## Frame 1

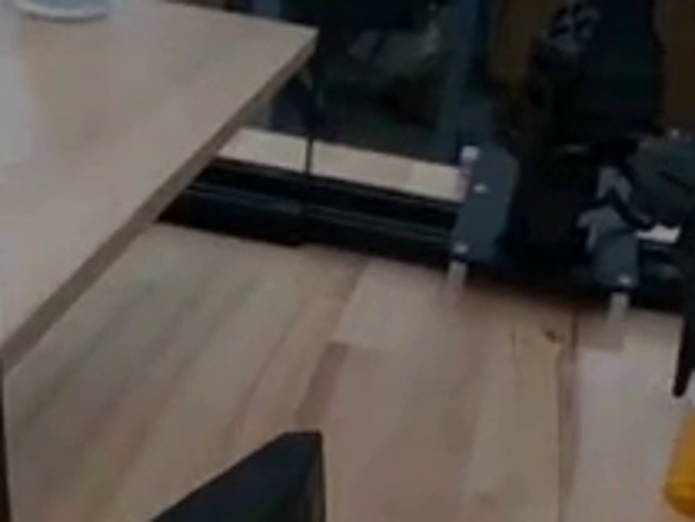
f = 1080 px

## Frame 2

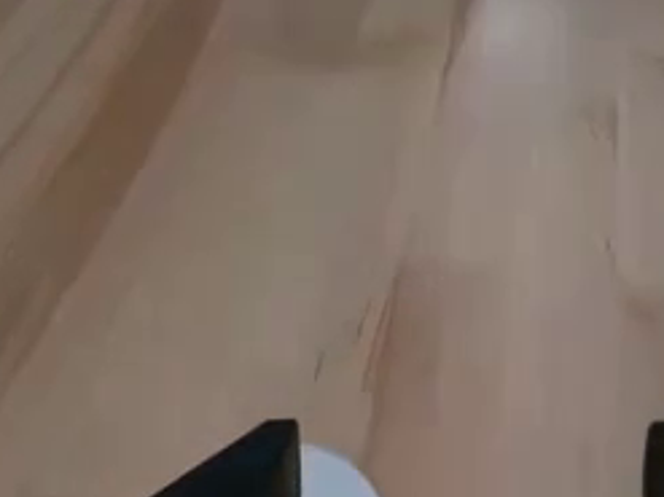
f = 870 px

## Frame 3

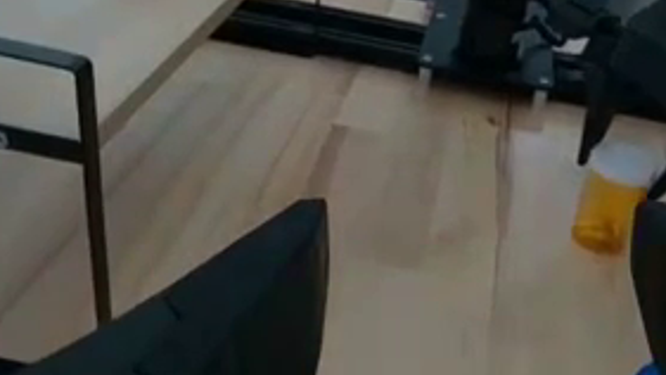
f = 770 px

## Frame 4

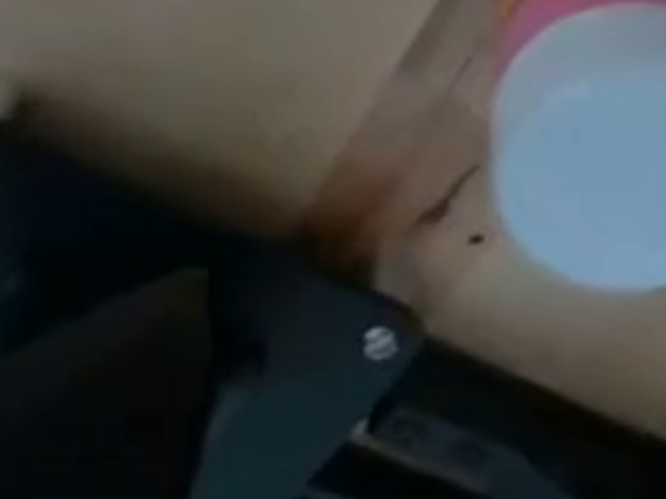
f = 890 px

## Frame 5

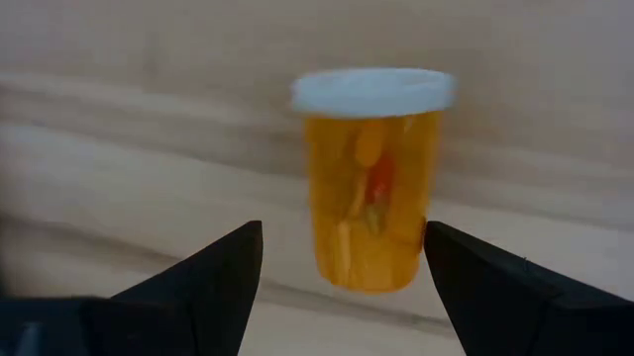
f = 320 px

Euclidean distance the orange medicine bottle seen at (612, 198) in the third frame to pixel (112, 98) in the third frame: 0.3 meters.
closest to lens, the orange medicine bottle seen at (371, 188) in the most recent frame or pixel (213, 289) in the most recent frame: Pixel (213, 289) in the most recent frame.
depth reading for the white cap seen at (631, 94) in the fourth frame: 0.1 meters.
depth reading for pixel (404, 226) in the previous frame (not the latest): 0.2 meters.
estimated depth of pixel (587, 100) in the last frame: 0.1 meters.
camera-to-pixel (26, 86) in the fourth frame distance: 0.2 meters.
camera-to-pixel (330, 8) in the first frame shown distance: 2.8 meters.
